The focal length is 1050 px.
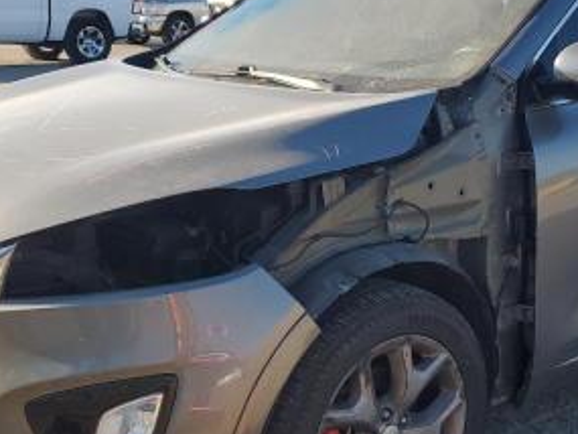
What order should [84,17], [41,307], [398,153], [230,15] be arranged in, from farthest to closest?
[84,17], [230,15], [398,153], [41,307]

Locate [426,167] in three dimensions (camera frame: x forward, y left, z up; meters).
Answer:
(3.03, -0.40, 0.14)

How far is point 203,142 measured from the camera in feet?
9.35

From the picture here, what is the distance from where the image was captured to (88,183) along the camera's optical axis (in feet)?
8.79

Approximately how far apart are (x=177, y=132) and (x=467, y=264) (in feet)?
3.13

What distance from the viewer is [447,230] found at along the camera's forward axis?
10.2 ft

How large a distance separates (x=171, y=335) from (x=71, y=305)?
0.24m

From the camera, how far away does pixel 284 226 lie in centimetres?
274

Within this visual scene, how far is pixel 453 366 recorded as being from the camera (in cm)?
310

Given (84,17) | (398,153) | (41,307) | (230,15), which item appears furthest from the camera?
(84,17)

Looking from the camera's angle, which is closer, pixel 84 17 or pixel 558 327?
pixel 558 327

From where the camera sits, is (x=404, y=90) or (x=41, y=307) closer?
(x=41, y=307)

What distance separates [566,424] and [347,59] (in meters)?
1.67

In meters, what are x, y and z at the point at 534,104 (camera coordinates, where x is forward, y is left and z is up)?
(3.29, -0.78, 0.36)

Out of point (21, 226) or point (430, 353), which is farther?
point (430, 353)

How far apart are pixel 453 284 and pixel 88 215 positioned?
1.15m

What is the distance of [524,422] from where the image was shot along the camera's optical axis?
4.06 m

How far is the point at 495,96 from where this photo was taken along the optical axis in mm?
3224

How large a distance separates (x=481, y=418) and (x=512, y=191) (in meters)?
0.72

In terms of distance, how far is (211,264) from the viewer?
2.62 m

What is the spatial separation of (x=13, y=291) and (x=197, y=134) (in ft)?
2.27

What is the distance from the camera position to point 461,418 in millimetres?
3155

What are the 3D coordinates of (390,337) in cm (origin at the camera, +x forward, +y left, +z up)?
(288, -28, -33)
